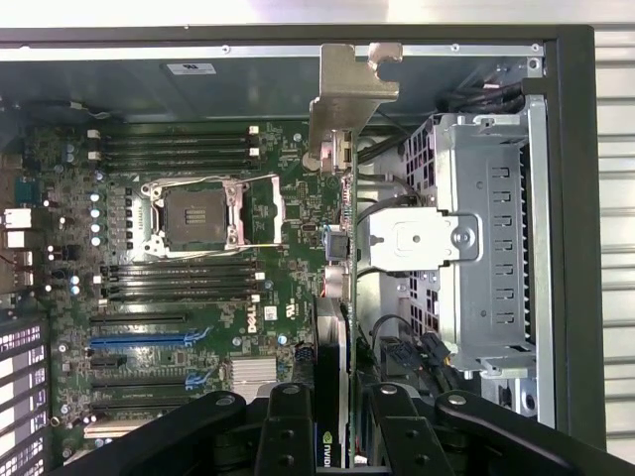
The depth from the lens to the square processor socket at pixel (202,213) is 37 centimetres.
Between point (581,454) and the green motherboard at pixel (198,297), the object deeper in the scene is the green motherboard at pixel (198,297).
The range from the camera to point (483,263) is 30 centimetres.
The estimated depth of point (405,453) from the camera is 8 centimetres.
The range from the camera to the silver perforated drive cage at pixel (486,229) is 30 centimetres.
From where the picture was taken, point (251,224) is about 37 centimetres away.
